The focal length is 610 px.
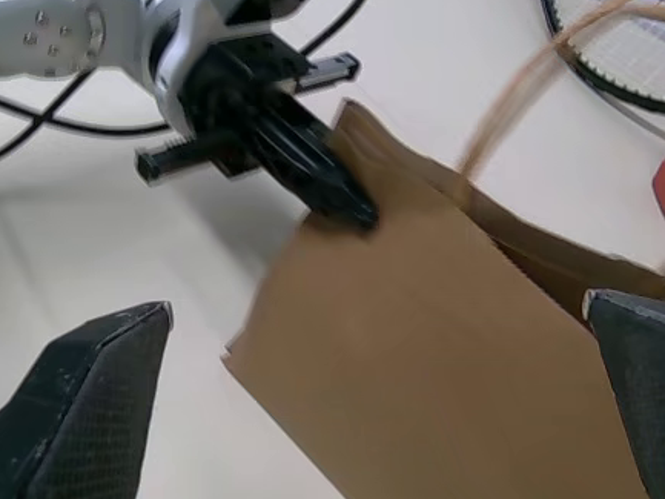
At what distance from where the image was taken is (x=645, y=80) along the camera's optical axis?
59.8 cm

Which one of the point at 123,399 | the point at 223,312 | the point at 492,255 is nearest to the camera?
the point at 123,399

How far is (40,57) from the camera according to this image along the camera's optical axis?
0.910ft

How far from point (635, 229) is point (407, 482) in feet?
1.041

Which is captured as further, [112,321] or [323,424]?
[323,424]

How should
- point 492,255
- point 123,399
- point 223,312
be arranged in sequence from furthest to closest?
1. point 223,312
2. point 492,255
3. point 123,399

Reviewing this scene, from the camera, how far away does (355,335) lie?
26.3 cm

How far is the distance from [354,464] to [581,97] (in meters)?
0.446

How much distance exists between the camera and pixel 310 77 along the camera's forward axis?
28.6 centimetres

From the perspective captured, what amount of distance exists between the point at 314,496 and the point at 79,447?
232mm

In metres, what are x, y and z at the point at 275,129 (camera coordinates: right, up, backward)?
(-0.025, 0.052, -0.263)

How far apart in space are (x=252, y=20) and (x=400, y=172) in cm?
9.3

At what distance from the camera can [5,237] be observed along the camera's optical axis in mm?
344

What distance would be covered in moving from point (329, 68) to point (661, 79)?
45.4 centimetres

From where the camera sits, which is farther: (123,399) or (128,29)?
(128,29)

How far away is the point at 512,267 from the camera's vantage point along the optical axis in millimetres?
211

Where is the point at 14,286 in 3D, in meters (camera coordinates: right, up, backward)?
(-0.174, -0.020, -0.326)

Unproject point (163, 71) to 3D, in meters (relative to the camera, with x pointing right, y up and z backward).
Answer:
(-0.076, 0.080, -0.269)

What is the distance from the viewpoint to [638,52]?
621 mm

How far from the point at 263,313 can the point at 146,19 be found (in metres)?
0.149

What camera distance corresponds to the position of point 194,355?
31.8 cm

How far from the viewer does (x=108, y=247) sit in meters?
0.351

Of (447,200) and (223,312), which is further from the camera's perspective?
(223,312)
